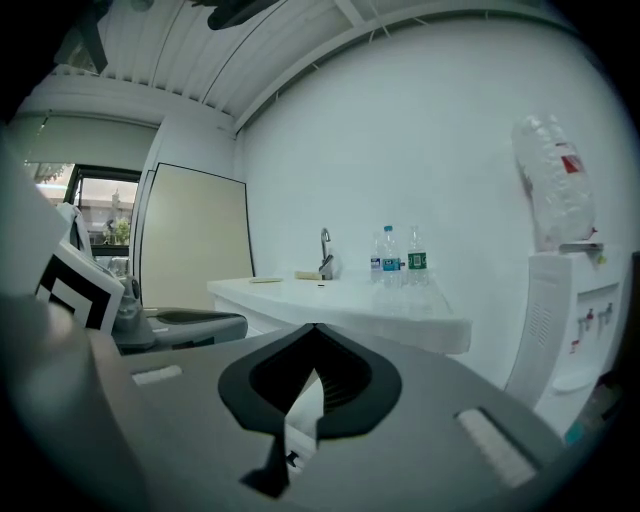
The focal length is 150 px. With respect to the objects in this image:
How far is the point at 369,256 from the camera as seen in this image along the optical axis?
0.712 meters

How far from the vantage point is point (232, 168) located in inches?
65.21

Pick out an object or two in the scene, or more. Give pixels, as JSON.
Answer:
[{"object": "water dispenser", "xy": [571, 329]}]

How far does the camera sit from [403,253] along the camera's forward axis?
2.004 ft

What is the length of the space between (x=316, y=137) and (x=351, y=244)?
0.791 metres

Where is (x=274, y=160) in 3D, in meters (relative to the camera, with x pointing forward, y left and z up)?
(1.179, 0.406, 0.825)

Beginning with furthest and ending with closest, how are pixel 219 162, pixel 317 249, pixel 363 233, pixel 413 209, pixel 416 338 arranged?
1. pixel 219 162
2. pixel 317 249
3. pixel 363 233
4. pixel 413 209
5. pixel 416 338

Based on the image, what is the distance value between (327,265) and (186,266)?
111.2cm

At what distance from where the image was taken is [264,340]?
0.261 feet

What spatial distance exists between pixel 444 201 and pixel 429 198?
6.5 cm

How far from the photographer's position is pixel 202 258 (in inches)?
42.06

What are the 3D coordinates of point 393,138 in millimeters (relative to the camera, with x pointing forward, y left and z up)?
(605, -365, 579)

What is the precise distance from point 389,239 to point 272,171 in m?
1.155

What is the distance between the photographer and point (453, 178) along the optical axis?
472 millimetres

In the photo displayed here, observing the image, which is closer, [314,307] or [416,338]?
[416,338]

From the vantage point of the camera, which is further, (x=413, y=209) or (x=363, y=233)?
(x=363, y=233)

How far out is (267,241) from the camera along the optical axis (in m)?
1.221

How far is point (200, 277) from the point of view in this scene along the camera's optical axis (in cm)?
102.9
